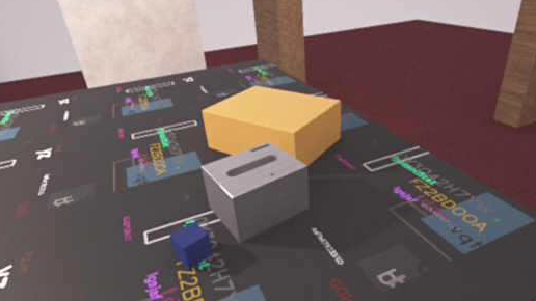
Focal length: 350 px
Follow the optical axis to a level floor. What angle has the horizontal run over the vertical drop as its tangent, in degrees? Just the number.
62
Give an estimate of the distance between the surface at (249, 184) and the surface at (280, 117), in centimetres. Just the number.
17.1
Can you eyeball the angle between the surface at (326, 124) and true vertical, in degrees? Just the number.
0
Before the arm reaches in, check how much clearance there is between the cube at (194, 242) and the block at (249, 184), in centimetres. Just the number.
3.2
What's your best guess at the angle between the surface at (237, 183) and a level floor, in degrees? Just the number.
0
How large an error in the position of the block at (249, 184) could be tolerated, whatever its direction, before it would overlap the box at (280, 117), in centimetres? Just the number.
2.7
